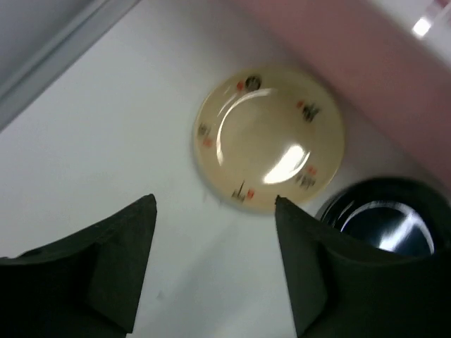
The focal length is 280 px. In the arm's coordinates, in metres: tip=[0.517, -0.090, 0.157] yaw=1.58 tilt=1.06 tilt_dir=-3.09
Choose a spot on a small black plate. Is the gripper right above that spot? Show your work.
Small black plate: pixel (384, 215)
Going straight down, the gripper lands at: (231, 213)
Error right in the image ≈ 0.151 m
Error up in the image ≈ -0.004 m
Image right, in the arm's axes = (cos(yaw), sin(yaw)) = (cos(1.58), sin(1.58)) = (-0.009, 1.000)
Image up, in the arm's axes = (-sin(yaw), cos(yaw)) = (-1.000, -0.009)
Move = error right · image right + error up · image up = 0.151 · (-0.009, 1.000) + (-0.004) · (-1.000, -0.009) = (0.003, 0.151) m
New position = tip + move = (0.517, -0.090) + (0.003, 0.151) = (0.520, 0.061) m
Length of the move = √(0.003² + 0.151²) = 0.151 m
Lined up (within 0.02 m)? 0.151 ≥ 0.02, so no
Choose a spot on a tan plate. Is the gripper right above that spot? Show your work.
Tan plate: pixel (271, 138)
Going straight down, the gripper lands at: (231, 213)
Error right in the image ≈ 0.044 m
Error up in the image ≈ 0.077 m
Image right, in the arm's axes = (cos(yaw), sin(yaw)) = (cos(1.58), sin(1.58)) = (-0.009, 1.000)
Image up, in the arm's axes = (-sin(yaw), cos(yaw)) = (-1.000, -0.009)
Move = error right · image right + error up · image up = 0.044 · (-0.009, 1.000) + 0.077 · (-1.000, -0.009) = (-0.077, 0.043) m
New position = tip + move = (0.517, -0.090) + (-0.077, 0.043) = (0.440, -0.047) m
Length of the move = √((-0.077)² + 0.043²) = 0.088 m
Lined up (within 0.02 m)? 0.088 ≥ 0.02, so no
